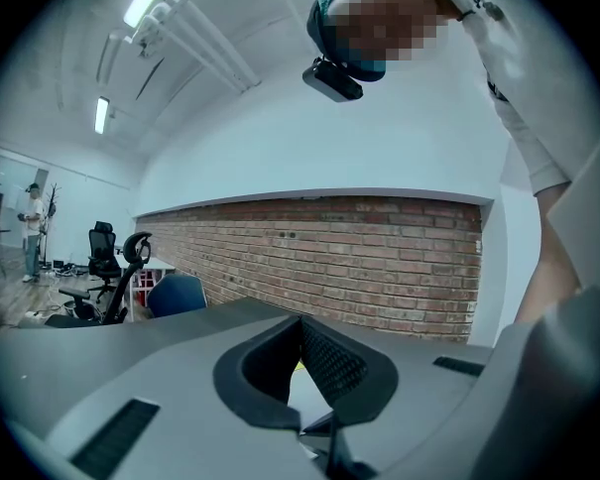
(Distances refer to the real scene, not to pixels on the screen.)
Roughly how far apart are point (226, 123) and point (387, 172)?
1.57 meters

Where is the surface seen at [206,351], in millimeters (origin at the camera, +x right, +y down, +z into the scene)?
(-286, 341, 351)

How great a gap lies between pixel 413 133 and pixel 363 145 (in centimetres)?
28.8

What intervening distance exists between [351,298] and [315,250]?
1.059 ft

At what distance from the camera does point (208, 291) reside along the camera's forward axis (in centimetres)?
115.6

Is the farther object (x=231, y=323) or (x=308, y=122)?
(x=308, y=122)

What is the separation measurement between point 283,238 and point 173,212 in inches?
70.21

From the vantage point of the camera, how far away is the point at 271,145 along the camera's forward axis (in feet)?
3.00

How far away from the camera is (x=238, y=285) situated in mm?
1024

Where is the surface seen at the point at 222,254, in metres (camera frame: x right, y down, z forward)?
(-0.624, 0.115, 1.130)

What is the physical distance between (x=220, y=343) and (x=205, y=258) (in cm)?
100.5

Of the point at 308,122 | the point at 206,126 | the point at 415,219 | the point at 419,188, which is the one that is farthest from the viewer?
the point at 206,126

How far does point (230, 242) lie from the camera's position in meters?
1.11

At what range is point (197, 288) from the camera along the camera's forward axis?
965mm

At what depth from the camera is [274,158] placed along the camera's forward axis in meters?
0.89

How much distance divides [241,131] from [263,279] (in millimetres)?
1227

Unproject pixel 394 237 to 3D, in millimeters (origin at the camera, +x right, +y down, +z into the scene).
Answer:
(483, -14, 697)

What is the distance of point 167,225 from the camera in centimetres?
169.5

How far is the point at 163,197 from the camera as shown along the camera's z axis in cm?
158.7

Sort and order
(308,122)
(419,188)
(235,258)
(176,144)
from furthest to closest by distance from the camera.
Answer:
(176,144) → (235,258) → (308,122) → (419,188)

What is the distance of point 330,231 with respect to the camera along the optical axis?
0.82m

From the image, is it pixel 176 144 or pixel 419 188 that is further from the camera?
pixel 176 144

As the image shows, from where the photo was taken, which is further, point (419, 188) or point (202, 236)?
point (202, 236)
